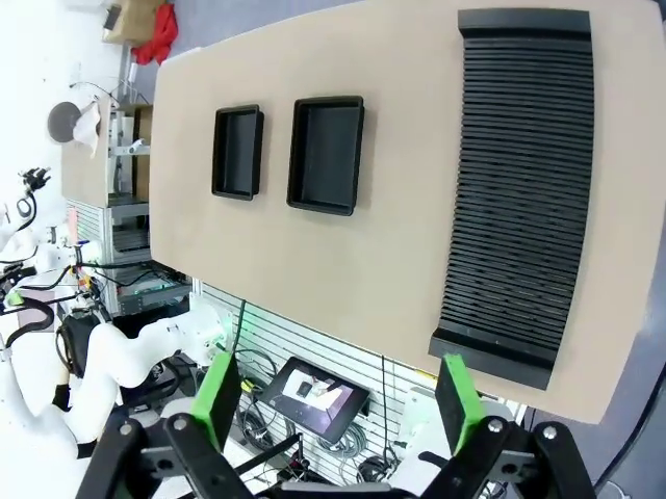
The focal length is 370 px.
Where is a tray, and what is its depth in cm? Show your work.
Pixel: (327, 134)
Endpoints: (320, 211), (330, 97)
Size in pixels = √((330 − 320)² + (211 − 97)²) = 114 px
Real size ≈ 19.0 cm
Distance from the camera = focal length × real size ÷ size in pixels = 370 × 19.0 ÷ 114 = 61.7 cm
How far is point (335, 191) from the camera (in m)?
0.62
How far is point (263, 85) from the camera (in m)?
0.69
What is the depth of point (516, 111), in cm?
40.8
